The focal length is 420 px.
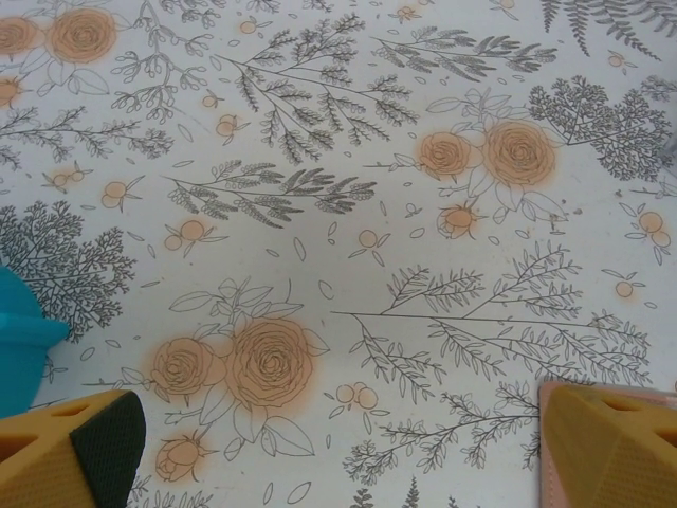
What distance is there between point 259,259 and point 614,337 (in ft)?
0.590

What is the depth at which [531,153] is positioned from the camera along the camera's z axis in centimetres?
23.0

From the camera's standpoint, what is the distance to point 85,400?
0.086 m

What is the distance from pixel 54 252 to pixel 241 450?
0.445ft

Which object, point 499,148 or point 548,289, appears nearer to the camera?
point 548,289

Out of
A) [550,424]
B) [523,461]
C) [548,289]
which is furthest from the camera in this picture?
[548,289]

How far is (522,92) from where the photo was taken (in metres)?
0.240

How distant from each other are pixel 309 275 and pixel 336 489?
0.098m

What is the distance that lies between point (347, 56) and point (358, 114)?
40 mm

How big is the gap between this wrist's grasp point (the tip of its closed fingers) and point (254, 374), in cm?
11.1

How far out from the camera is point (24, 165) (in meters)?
0.221

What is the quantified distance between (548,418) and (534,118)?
7.68 inches

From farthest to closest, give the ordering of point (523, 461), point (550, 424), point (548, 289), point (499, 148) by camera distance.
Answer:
point (499, 148) > point (548, 289) > point (523, 461) > point (550, 424)

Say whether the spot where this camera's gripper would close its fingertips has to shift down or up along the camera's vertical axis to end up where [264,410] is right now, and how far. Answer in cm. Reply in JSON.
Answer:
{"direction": "down", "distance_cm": 3.7}

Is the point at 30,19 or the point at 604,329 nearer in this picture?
the point at 604,329

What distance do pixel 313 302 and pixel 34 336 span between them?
0.123 m

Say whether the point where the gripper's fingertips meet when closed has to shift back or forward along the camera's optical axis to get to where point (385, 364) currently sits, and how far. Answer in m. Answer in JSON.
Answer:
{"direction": "forward", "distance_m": 0.104}

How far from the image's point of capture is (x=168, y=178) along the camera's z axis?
22.1 centimetres

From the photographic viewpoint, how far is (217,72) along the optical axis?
23.9 cm

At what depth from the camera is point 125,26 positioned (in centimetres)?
24.6

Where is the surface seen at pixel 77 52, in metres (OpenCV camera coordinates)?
(-0.149, -0.118, 0.240)

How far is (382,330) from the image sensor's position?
0.663 ft

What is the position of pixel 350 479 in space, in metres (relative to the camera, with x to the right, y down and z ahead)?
(0.007, 0.100, 0.184)

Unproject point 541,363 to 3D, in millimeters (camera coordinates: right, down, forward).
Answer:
(100, 53, 200)

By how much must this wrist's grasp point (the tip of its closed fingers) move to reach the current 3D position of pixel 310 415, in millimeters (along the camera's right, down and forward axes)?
(-13, 39, 98)

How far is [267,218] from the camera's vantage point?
0.216 m

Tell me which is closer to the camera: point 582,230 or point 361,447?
point 361,447
